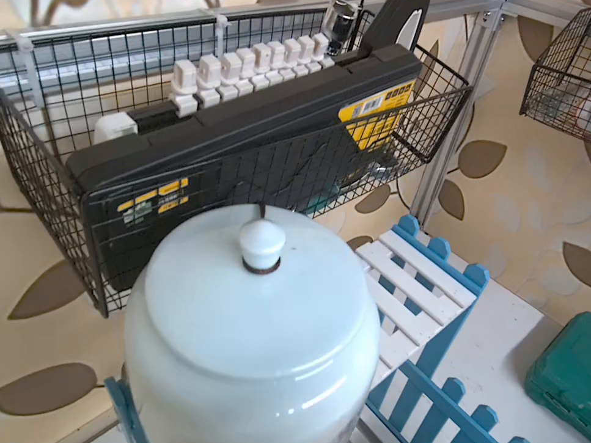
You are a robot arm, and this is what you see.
### Is the distance from the camera to the surface at x=214, y=432 greater than the distance to the surface at x=546, y=181?
no

### Is the distance from the camera to the surface at x=528, y=339 greater than the distance to the surface at x=349, y=331?
yes

### Is the distance from the camera to the surface at x=275, y=218 greater than the distance to the surface at x=260, y=230?
yes

